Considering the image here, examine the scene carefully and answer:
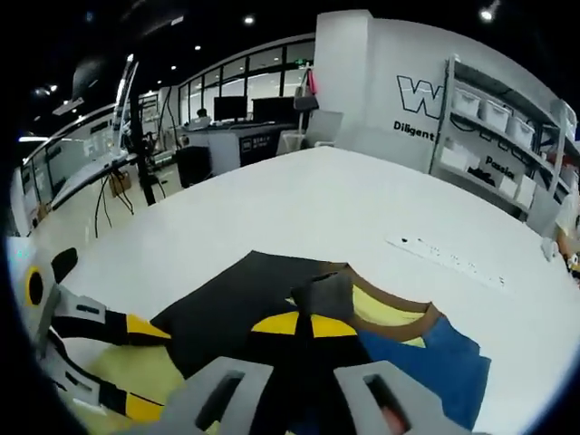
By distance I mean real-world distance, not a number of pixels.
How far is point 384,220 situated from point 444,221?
17.3 cm

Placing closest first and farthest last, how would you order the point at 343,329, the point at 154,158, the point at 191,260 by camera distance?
the point at 343,329 < the point at 191,260 < the point at 154,158

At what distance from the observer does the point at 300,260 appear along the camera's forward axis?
0.23 metres

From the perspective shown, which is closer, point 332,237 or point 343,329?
point 343,329

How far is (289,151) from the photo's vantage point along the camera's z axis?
2.11m

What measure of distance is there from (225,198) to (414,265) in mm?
363

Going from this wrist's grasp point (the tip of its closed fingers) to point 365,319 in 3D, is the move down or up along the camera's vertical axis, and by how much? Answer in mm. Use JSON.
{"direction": "down", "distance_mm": 36}

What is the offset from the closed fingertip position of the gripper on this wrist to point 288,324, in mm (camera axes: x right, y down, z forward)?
(-18, -4, -36)

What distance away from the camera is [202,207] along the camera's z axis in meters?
0.34

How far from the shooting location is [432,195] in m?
0.48

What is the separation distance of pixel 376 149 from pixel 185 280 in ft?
3.19

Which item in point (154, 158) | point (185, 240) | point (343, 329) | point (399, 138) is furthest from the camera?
point (154, 158)

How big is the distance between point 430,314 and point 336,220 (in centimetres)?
20.9

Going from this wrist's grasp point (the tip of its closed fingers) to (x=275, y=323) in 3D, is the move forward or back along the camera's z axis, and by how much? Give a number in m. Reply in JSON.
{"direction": "back", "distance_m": 0.034}

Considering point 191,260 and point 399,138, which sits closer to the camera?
point 191,260

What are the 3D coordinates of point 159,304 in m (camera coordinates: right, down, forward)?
(-0.160, 0.088, 0.158)

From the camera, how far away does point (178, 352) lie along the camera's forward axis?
0.385ft

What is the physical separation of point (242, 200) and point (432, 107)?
2454mm

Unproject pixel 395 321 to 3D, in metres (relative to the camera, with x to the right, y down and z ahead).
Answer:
(0.096, 0.097, 0.163)

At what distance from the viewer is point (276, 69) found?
2771mm

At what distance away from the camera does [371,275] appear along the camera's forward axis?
222 mm

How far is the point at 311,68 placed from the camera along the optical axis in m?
1.80

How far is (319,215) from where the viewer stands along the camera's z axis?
0.33 metres

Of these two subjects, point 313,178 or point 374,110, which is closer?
point 313,178

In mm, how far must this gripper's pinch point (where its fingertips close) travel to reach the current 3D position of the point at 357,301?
78

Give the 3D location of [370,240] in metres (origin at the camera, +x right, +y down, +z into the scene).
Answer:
(0.105, 0.021, 0.280)

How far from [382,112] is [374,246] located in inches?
93.53
